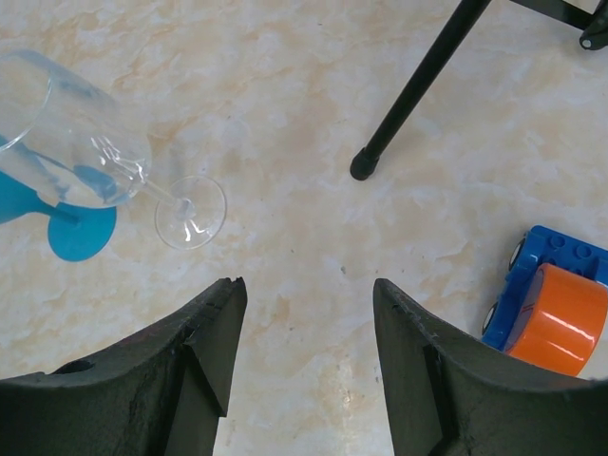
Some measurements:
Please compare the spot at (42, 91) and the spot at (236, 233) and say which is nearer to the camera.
spot at (42, 91)
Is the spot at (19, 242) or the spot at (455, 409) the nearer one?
spot at (455, 409)
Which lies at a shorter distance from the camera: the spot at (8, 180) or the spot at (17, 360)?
spot at (8, 180)
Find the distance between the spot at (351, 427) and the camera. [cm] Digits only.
28.5
